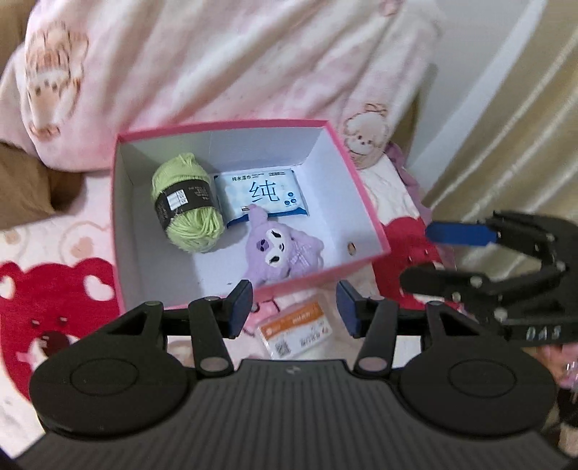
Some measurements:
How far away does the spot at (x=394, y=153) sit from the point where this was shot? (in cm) approx. 53.6 cm
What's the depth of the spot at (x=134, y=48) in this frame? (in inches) approx. 8.2 in
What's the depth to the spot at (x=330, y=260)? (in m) approx. 0.382 m
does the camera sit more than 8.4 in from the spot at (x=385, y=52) yes
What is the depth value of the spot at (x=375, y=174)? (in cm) approx. 49.9 cm
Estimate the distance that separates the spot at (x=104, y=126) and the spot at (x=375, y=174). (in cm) approx. 45.9 cm
